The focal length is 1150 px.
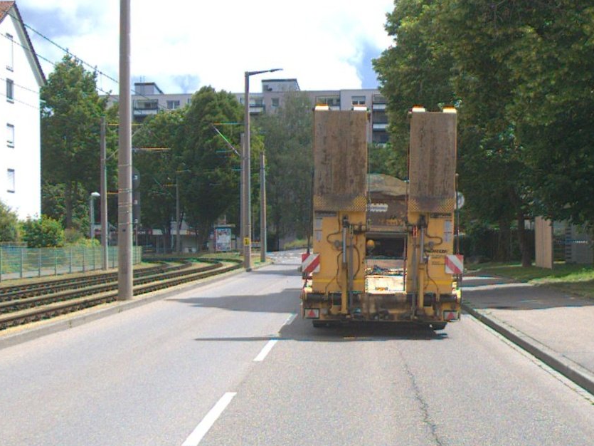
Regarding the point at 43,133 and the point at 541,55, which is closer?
the point at 541,55

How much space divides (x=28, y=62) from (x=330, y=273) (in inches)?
2522

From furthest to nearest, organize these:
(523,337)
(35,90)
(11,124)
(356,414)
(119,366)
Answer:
(35,90) → (11,124) → (523,337) → (119,366) → (356,414)

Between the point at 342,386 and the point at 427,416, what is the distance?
228cm

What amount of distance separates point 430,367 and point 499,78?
20.9 m

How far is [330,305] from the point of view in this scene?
17.9 meters

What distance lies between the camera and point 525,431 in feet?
30.3

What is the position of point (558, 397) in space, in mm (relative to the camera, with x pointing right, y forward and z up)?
(2587, 11187, -1650)

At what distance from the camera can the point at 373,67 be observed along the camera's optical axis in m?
55.1

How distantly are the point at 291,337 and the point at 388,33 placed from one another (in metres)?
37.9

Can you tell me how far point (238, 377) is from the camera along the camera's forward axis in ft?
42.2

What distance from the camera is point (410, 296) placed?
17788 millimetres

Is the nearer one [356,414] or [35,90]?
[356,414]

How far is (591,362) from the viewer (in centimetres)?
1327

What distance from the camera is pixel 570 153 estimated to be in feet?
96.8

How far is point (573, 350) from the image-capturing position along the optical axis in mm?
14817

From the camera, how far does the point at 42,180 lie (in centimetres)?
8077

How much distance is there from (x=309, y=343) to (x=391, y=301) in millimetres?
1515

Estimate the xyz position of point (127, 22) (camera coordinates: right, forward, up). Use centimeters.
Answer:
(-412, 2858, 467)

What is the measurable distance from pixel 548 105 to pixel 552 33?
4969mm

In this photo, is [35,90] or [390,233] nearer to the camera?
[390,233]

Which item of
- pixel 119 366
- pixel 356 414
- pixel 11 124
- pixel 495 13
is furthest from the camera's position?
pixel 11 124

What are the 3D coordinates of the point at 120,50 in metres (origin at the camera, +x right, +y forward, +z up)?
(-4.27, 28.41, 4.00)
